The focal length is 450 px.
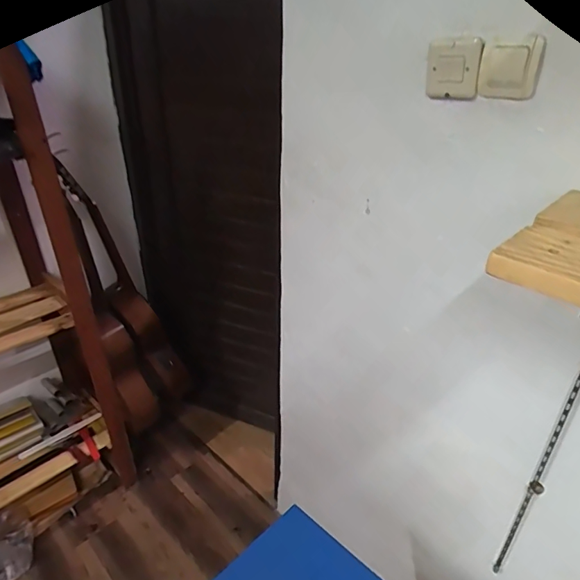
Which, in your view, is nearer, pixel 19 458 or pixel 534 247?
pixel 534 247

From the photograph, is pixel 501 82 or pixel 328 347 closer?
pixel 501 82

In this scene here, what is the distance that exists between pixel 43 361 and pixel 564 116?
173.2 centimetres

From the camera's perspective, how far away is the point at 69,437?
1660mm

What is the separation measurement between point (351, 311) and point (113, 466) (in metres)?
1.286

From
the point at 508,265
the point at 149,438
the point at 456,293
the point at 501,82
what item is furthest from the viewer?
the point at 149,438

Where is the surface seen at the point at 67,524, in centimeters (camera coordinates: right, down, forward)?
(-79.9, 84.4, 162.0)

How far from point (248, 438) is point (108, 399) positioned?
651mm

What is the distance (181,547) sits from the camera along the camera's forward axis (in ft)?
5.146

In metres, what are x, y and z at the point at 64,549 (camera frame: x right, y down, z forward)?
(-0.787, 0.908, 1.575)

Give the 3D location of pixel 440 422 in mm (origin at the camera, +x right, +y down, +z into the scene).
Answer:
(359, 318, 1079)

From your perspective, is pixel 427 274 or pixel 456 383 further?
pixel 456 383

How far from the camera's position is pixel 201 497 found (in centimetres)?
177.1

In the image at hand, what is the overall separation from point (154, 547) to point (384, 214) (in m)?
1.406

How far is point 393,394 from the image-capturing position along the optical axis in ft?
3.748

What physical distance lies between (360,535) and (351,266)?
0.862 meters

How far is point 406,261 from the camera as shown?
0.931 m

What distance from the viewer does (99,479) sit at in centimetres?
179.4

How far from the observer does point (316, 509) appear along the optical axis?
1.495 metres

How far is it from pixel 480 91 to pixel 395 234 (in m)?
0.308

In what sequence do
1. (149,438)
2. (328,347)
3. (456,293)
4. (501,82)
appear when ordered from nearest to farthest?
(501,82) < (456,293) < (328,347) < (149,438)

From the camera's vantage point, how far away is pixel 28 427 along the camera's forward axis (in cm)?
159.4

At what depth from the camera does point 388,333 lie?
1.057 m
